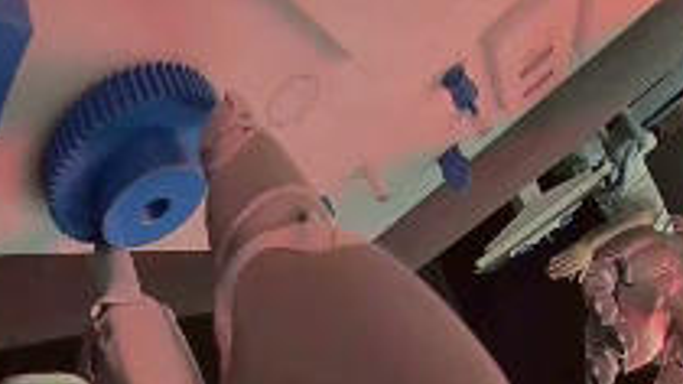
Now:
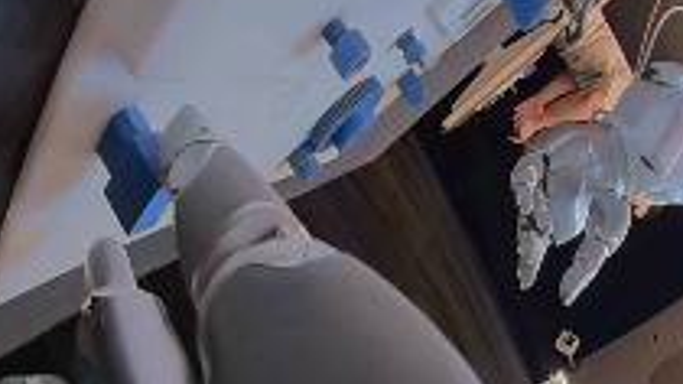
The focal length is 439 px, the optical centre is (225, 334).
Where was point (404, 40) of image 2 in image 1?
[454, 77]
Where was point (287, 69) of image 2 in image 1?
out of view
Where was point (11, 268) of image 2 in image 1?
out of view
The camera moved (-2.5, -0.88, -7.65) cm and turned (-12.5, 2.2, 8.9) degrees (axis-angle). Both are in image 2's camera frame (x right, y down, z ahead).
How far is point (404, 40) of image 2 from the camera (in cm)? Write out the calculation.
In image 1: (454, 77)
Lens distortion: too large to triangulate
Estimated depth ~ 23.4 cm
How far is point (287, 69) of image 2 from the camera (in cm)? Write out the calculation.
In image 1: out of view, so can't triangulate
Estimated depth ~ 14.0 cm
